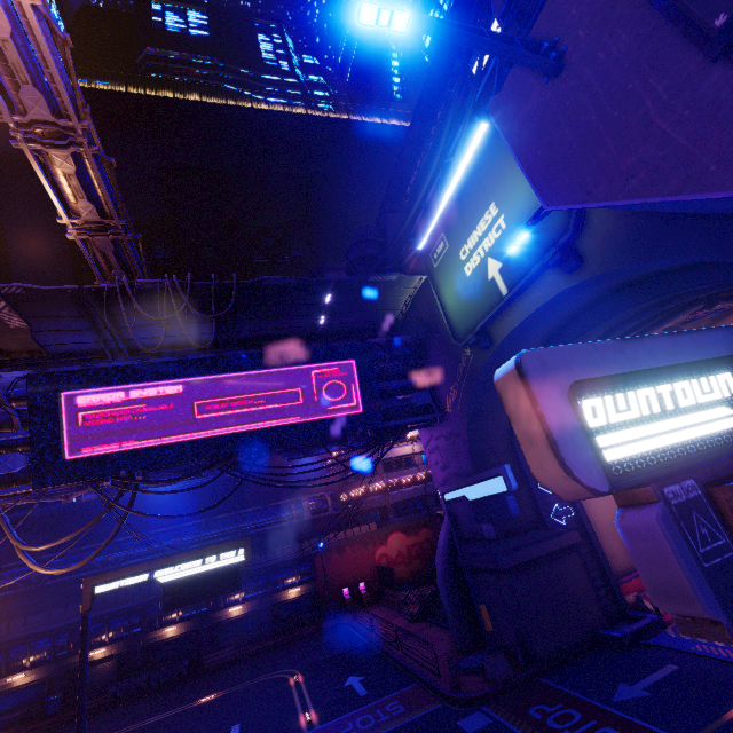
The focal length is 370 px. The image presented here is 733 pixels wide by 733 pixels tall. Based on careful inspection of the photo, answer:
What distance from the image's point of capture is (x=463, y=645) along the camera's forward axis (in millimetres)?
17469

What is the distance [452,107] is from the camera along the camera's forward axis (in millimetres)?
13547

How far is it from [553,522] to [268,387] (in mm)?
15031

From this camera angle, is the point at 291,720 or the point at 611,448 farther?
the point at 291,720

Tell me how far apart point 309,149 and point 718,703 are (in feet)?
266

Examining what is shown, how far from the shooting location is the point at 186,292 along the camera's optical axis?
13.3m

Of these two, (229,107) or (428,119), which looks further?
(229,107)

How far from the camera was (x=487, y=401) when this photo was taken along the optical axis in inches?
706

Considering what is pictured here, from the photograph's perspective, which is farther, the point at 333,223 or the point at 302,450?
the point at 333,223

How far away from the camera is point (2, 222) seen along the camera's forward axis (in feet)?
192

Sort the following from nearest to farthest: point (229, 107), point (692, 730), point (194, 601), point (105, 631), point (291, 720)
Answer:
1. point (692, 730)
2. point (194, 601)
3. point (291, 720)
4. point (105, 631)
5. point (229, 107)

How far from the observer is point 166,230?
7181 centimetres

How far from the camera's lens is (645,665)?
42.0 ft

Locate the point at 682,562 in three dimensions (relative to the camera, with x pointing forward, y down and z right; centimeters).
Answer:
(186, 100, 160)

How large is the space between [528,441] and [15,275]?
273 ft

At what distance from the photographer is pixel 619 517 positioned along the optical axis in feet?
7.14

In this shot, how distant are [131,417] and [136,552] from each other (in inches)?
899

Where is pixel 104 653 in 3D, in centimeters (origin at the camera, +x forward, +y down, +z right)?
(2850, 2231, -2035)

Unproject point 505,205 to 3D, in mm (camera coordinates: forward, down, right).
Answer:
(13133, -5766, 4986)

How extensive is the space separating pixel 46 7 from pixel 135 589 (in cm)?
3686

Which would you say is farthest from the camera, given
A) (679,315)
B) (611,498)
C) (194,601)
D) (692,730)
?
(611,498)

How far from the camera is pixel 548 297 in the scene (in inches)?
497

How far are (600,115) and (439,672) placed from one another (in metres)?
19.6
